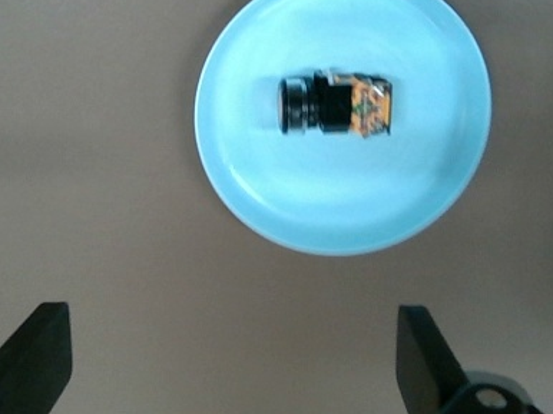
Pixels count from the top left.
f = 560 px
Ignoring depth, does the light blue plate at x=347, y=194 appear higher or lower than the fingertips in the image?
Higher.
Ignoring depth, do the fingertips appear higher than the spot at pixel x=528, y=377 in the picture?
Yes.
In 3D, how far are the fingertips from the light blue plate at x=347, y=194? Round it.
22 centimeters.
